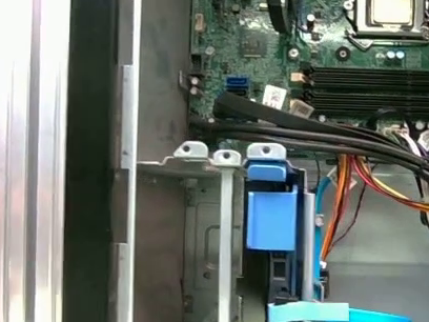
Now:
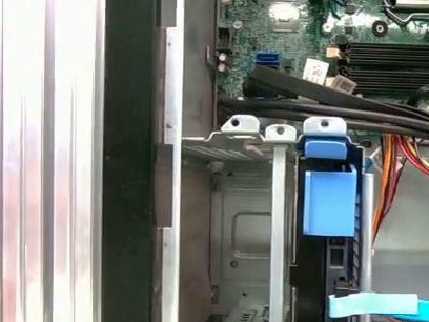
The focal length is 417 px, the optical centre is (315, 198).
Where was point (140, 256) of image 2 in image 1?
[97, 268]
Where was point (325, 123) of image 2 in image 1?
[266, 149]
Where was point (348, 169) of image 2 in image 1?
[290, 190]
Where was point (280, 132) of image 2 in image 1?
[226, 156]
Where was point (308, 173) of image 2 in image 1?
[251, 193]
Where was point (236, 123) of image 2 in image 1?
[187, 149]
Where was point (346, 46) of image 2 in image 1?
[309, 71]
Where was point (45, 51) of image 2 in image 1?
[31, 74]
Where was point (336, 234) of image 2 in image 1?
[277, 248]
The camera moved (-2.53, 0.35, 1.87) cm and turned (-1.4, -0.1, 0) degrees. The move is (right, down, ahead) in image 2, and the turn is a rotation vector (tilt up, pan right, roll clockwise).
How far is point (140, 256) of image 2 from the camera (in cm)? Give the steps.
Same point in image 1: (97, 268)
Lens distortion: small
Corrected for the turn = (97, 268) rotated by (1.4, 0.1, 0) degrees = (99, 258)
Parallax in x = 99 - 140 = -41 px
Pixels from centre = 99 - 315 = -216 px
Depth = (focal length · move right - pixels from centre · move ahead) / parallax = (417 · (-2.53) - (-216) · 1.87) / (-41) = (-1055.01 - (-403.92)) / (-41) = -651.09 / (-41) = 15.9 cm
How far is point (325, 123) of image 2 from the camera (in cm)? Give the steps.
Same point in image 1: (266, 149)
Lens distortion: small
Corrected for the turn = (266, 149) rotated by (1.4, 0.1, 0) degrees = (267, 139)
Parallax in x = 267 - 325 = -58 px
Pixels from centre = 267 - 315 = -48 px
Depth = (focal length · move right - pixels from centre · move ahead) / parallax = (417 · (-2.53) - (-48) · 1.87) / (-58) = (-1055.01 - (-89.76)) / (-58) = -965.25 / (-58) = 16.6 cm
